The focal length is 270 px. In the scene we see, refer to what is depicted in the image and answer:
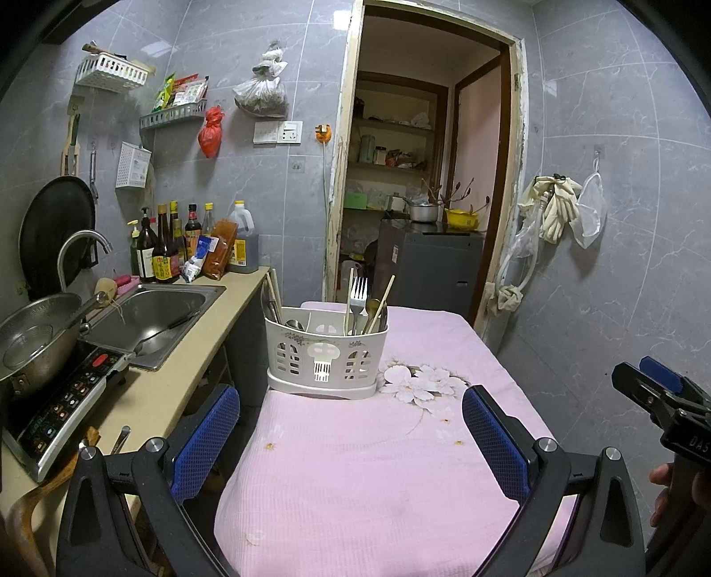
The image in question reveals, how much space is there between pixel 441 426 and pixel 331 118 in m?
0.96

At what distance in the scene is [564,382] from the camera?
742mm

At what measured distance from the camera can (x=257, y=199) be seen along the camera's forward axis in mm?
893

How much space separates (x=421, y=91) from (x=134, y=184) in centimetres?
218.7

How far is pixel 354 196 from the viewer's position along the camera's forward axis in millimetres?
2000

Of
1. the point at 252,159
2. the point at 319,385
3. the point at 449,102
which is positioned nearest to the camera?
the point at 319,385

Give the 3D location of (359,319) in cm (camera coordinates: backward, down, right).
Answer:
(-44.7, 1.7, 1.3)

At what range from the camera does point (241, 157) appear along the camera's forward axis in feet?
2.69

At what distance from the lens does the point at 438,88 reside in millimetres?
1632

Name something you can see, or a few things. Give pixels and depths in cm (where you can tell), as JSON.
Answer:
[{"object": "induction cooker", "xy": [57, 412]}, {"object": "fork", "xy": [358, 295], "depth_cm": 43.8}, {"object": "white plastic utensil caddy", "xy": [326, 357], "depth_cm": 39.8}, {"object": "open doorway", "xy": [422, 200]}, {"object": "pink flowered tablecloth", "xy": [377, 466], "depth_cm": 31.8}, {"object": "steel sink", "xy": [156, 319], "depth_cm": 74.6}]

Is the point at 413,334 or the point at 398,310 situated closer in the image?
the point at 413,334

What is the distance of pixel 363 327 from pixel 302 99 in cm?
84.4

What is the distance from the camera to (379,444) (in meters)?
0.35

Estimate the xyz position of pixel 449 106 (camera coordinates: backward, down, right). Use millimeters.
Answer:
(-1684, -1675, 809)

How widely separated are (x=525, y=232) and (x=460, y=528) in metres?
0.98

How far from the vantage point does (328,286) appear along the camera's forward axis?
41.87 inches

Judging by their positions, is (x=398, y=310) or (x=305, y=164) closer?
(x=398, y=310)

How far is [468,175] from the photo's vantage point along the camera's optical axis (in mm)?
1602
